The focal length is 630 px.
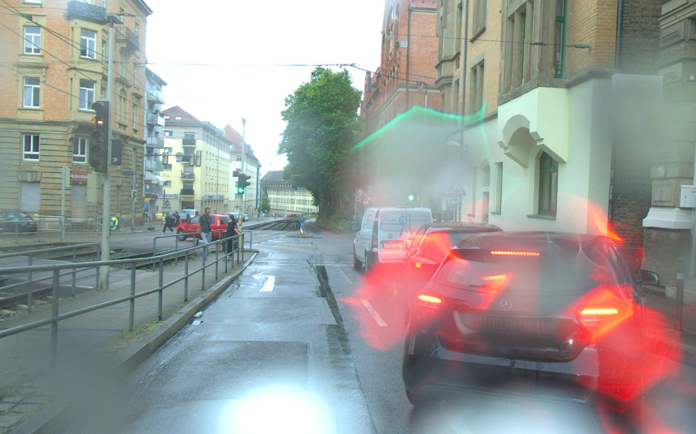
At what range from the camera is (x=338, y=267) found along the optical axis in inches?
771

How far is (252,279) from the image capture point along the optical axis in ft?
52.3

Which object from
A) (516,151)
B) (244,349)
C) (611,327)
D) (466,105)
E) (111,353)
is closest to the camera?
(611,327)

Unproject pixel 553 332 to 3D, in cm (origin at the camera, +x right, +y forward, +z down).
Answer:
(139, 424, 75)

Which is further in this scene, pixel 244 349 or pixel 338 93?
pixel 338 93

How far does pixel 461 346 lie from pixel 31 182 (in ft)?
157

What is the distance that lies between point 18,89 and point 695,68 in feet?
152

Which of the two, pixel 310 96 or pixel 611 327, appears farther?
pixel 310 96

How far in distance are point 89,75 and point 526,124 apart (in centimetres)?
3789

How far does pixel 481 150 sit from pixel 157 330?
1912 centimetres

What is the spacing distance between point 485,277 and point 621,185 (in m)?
12.1

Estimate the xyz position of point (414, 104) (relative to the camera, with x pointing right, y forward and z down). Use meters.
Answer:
(5.66, 53.13, -9.14)

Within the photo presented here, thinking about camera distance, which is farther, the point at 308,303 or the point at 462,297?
the point at 308,303

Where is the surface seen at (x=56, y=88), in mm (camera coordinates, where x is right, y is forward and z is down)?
(-21114, 45815, -8882)

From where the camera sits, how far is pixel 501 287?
4463 millimetres

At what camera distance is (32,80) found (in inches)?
1807

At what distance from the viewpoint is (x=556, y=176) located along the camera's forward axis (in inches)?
724

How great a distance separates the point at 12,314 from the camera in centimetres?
1070

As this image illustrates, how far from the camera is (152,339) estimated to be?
24.1ft

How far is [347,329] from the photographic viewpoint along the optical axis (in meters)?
8.56

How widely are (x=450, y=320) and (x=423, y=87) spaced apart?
49.8 metres

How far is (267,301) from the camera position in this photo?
37.8 feet

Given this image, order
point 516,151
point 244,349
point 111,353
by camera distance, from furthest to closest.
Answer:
point 516,151 > point 244,349 > point 111,353
